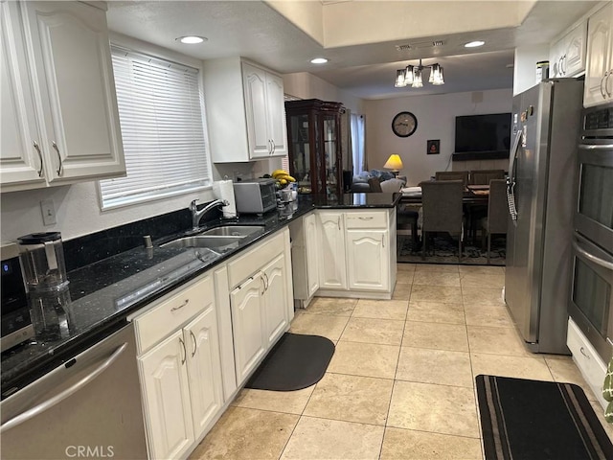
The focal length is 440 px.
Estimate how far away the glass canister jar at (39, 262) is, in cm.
173.7
